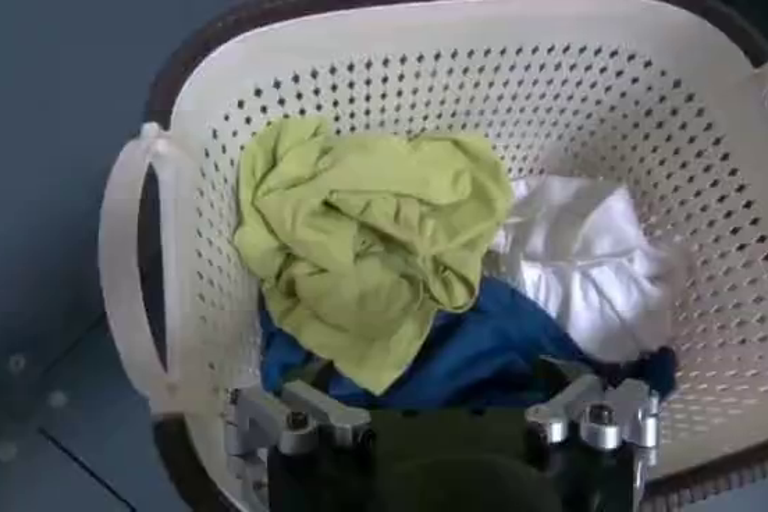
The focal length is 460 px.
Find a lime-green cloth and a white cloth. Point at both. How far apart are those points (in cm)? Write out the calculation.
Lime-green cloth: pixel (369, 230), depth ≈ 32.2 cm
White cloth: pixel (590, 263), depth ≈ 34.1 cm
Difference in the image plane ≈ 16.4 cm
Depth difference = 34.1 − 32.2 = 1.9 cm
Distance = √(difference in the image plane² + depth difference²) = √(16.4² + 1.9²) = 16.5 cm
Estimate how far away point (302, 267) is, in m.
0.31
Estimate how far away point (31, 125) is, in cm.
43.7
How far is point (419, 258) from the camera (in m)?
0.33
